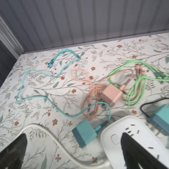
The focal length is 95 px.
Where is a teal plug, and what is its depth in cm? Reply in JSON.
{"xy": [84, 135], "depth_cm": 21.2}
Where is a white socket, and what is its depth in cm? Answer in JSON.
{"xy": [113, 131], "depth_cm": 19.9}
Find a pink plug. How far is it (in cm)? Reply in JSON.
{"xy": [110, 95], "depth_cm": 24.4}
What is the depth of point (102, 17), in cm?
39.2
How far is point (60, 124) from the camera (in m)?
0.264
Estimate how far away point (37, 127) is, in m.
0.274
